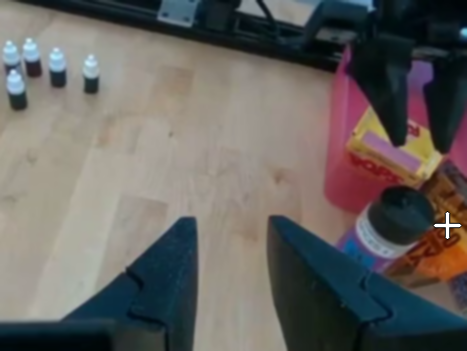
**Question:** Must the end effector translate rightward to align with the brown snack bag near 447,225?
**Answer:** Yes.

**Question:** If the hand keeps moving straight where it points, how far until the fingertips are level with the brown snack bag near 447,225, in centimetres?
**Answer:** About 22.5 centimetres.

